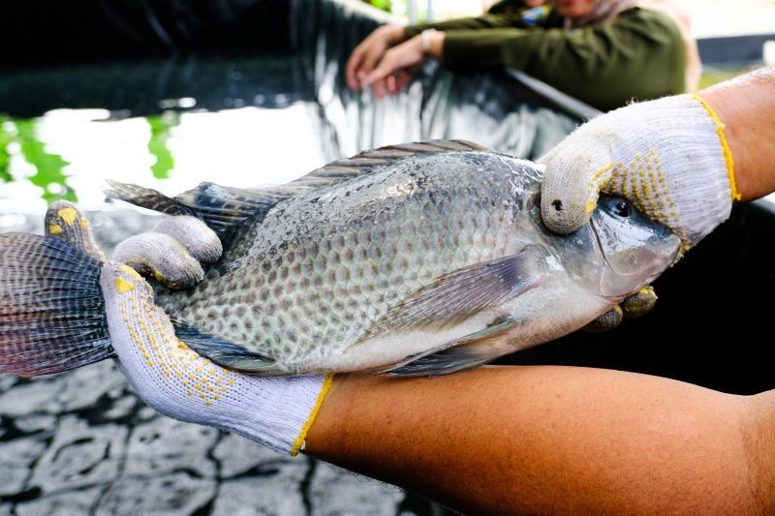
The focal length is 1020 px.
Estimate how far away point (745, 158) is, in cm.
67.3
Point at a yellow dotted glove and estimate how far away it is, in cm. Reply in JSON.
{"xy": [645, 166], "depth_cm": 66.5}
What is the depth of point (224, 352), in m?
0.629
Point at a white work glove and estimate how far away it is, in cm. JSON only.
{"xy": [185, 367], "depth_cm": 62.4}
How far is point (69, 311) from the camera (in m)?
0.610
